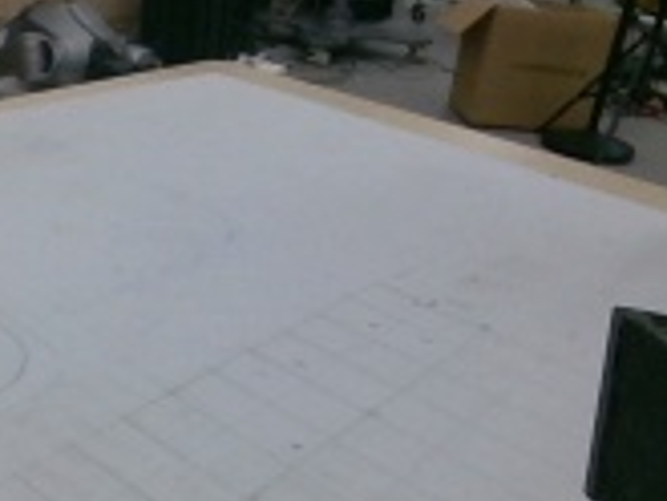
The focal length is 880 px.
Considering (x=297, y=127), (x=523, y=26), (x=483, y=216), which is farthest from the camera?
(x=523, y=26)

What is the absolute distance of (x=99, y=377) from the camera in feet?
0.873

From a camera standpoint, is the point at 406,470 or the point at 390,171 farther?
the point at 390,171

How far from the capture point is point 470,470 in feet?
0.844

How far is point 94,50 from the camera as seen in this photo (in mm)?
2361

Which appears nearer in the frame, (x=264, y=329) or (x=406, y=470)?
(x=406, y=470)

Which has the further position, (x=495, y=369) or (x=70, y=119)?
(x=70, y=119)

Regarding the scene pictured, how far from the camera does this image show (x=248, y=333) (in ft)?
1.008

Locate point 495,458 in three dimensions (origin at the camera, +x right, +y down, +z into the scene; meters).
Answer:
(0.046, 0.061, 0.265)

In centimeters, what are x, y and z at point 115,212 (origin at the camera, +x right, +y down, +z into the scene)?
(-9.8, -1.7, 38.4)

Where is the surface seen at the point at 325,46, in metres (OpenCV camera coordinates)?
(-0.044, -0.747, 3.315)

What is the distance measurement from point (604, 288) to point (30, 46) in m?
2.188

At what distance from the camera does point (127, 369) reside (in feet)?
0.897

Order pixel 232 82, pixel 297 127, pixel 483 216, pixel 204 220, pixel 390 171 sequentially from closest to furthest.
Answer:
pixel 204 220, pixel 483 216, pixel 390 171, pixel 297 127, pixel 232 82

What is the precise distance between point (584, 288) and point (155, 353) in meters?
0.192

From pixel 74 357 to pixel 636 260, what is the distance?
267 mm

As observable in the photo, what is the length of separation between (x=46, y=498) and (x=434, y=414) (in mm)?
124

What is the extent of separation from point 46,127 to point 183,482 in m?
0.302

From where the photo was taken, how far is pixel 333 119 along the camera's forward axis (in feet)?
1.873

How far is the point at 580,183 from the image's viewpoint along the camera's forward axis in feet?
1.715

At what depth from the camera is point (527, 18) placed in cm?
270.9

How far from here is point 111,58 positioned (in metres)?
2.382

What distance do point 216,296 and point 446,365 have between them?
87 millimetres
